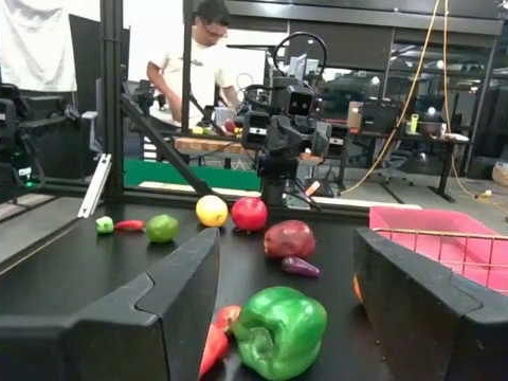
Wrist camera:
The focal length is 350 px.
Prompt: A gripper heading camera-right to come level with the small red tomato at pixel column 228, row 315 halts here. Which error is this, stopped short or overshot?
Response: overshot

Prompt: From the camera's view, if a tape measure were pulled out from the gripper to reach the small red tomato at pixel column 228, row 315, which way would it extend, right or left?
Response: left

